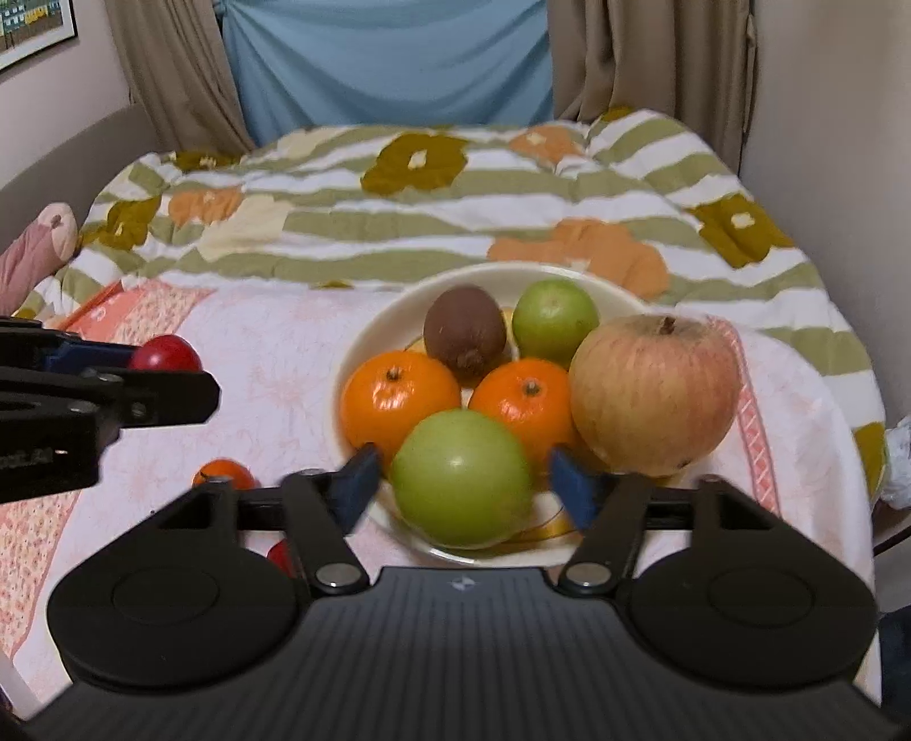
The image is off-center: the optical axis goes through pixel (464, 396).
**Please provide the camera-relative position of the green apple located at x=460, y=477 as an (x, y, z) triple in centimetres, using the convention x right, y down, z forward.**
[0.0, 3.8, 12.7]

